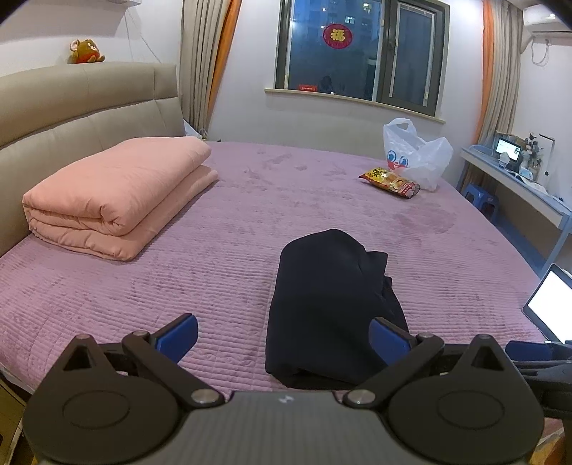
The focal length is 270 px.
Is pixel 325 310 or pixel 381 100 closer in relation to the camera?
pixel 325 310

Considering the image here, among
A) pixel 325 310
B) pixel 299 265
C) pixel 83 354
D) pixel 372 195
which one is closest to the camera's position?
pixel 83 354

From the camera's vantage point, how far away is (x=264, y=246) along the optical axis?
68.8 centimetres

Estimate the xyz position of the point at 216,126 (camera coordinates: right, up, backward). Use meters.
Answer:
(-0.636, 1.173, -2.247)

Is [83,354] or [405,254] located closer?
[83,354]

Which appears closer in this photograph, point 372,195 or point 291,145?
point 372,195

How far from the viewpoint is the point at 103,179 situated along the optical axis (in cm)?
58.5

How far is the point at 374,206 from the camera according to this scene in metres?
0.971

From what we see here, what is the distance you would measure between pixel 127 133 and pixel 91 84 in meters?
0.374

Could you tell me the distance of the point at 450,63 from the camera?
5.289ft

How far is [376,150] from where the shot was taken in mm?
2182

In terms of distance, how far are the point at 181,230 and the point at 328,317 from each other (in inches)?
20.34

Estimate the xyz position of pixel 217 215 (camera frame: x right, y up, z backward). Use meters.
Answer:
(-0.212, 0.116, -0.818)

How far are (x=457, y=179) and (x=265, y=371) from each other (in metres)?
2.732

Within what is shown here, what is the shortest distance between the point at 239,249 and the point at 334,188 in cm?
59.1

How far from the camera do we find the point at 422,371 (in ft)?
0.231

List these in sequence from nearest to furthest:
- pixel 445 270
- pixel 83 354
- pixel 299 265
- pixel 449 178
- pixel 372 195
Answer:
pixel 83 354
pixel 299 265
pixel 445 270
pixel 372 195
pixel 449 178

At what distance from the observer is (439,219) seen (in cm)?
95.2

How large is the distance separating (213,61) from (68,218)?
1.993 m

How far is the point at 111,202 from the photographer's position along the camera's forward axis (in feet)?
1.756

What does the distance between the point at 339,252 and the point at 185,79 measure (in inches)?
88.24

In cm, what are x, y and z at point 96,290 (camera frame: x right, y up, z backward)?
(-42.0, -8.6, -48.4)

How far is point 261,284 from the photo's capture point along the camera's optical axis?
0.566 m
